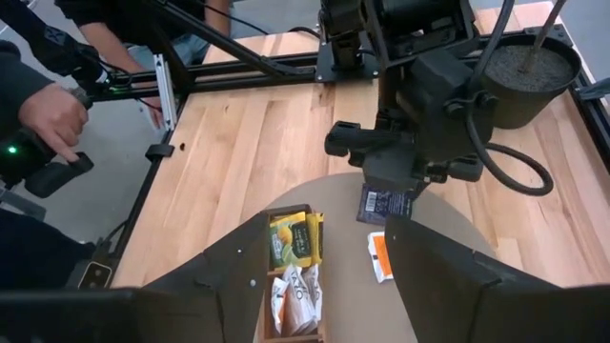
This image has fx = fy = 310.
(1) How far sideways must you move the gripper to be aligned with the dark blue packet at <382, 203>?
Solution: Right: 108 millimetres
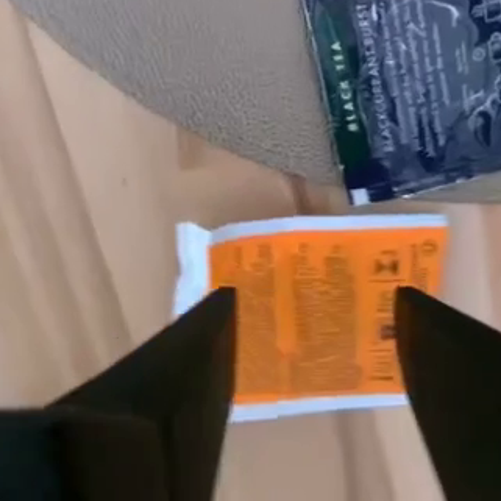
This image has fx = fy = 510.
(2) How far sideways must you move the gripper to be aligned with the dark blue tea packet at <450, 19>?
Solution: Right: 36 millimetres
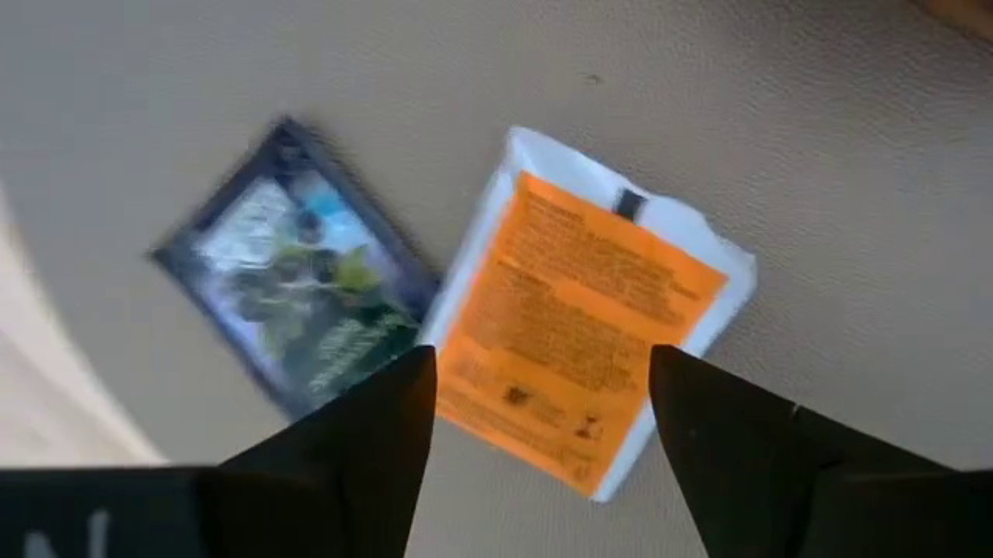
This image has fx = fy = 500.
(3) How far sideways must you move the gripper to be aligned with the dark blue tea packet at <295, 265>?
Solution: Left: 69 millimetres
